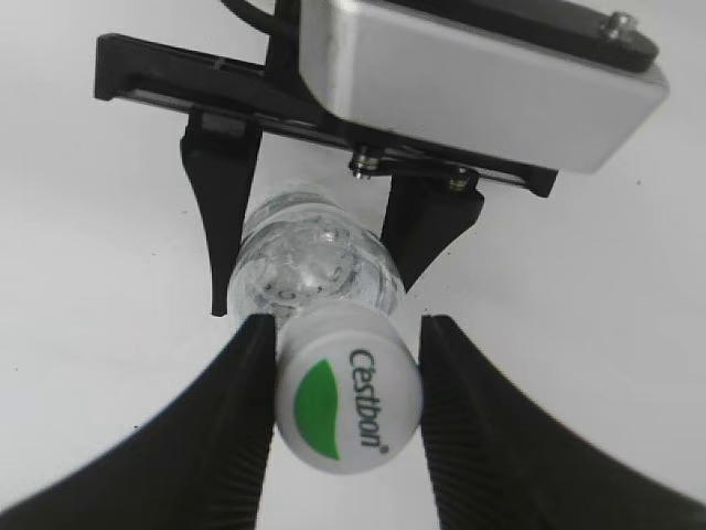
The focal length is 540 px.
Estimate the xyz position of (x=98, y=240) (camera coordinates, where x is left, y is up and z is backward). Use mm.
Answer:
(123, 2, -261)

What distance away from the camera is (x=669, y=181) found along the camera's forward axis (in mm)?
301

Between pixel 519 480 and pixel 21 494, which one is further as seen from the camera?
pixel 21 494

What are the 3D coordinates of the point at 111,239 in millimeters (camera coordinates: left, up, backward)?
(117, 3, -262)

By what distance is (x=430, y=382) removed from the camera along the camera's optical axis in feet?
0.351

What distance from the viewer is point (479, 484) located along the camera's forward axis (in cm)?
7.6

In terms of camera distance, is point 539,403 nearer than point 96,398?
No

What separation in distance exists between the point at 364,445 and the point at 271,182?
0.182 m

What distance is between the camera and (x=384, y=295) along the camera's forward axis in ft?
0.517

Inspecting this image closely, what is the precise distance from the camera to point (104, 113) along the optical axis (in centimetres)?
25.3

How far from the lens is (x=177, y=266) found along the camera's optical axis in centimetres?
26.8

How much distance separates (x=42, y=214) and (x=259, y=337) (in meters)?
0.199

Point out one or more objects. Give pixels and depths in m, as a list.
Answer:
- white cap [348, 389]: 0.104 m

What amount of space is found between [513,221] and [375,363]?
0.677 feet

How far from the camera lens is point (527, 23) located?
9.7cm

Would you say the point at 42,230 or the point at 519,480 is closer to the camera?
the point at 519,480

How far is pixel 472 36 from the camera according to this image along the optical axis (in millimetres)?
94

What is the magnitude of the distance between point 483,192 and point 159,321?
17.9cm
